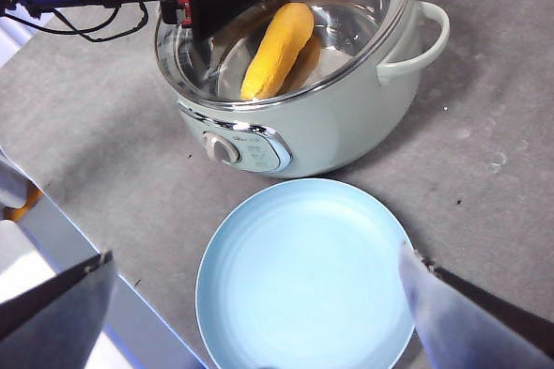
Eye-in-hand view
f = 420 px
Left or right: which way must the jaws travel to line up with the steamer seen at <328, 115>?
From what I can see, right.

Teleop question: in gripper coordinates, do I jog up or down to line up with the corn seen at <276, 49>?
In the gripper's frame, pointing straight at the corn seen at <276, 49> requires the gripper to move up.

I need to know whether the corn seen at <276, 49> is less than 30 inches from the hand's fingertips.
Yes.

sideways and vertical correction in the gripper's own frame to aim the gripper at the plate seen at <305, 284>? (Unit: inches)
The gripper should go 1.6 inches to the right and 6.2 inches down.

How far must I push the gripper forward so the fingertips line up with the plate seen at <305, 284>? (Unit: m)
The plate seen at <305, 284>: 0.212 metres.

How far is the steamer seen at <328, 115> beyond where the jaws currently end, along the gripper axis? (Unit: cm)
22.8 centimetres from the fingertips.

